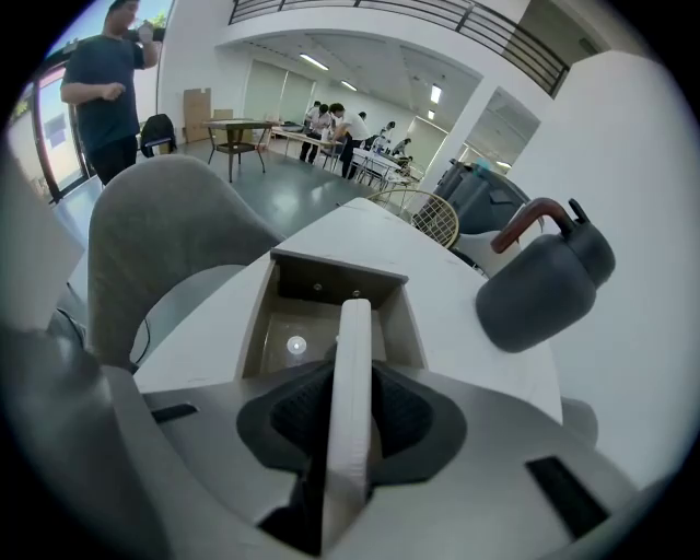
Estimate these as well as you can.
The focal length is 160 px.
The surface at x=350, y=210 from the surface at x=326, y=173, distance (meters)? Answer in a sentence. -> The distance separating the surface at x=350, y=210 and the surface at x=326, y=173 is roughly 2.86 m.
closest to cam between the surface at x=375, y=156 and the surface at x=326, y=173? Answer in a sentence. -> From the camera's viewpoint, the closer of the surface at x=375, y=156 and the surface at x=326, y=173 is the surface at x=375, y=156.
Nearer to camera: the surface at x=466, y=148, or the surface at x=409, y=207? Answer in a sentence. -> Checking the surface at x=466, y=148 against the surface at x=409, y=207, the one with less depth is the surface at x=409, y=207.
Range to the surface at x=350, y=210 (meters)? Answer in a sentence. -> The range from the camera to the surface at x=350, y=210 is 0.30 m.
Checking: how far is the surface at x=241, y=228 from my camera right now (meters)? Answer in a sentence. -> In this image, the depth of the surface at x=241, y=228 is roughly 0.31 m.
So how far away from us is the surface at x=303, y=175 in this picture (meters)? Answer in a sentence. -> The surface at x=303, y=175 lies at roughly 2.20 m from the camera.
